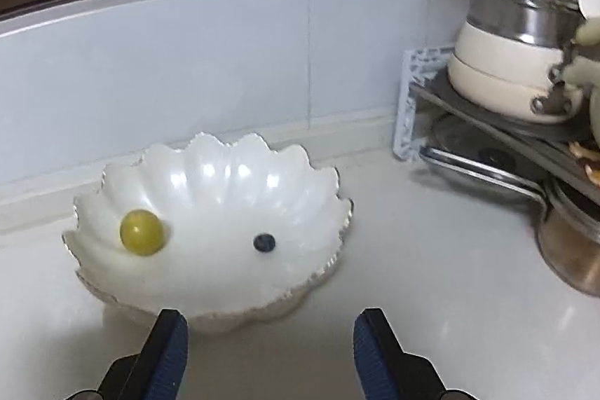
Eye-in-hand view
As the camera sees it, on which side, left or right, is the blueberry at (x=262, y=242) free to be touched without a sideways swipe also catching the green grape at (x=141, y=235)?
right
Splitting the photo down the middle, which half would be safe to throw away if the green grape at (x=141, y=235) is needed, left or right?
right
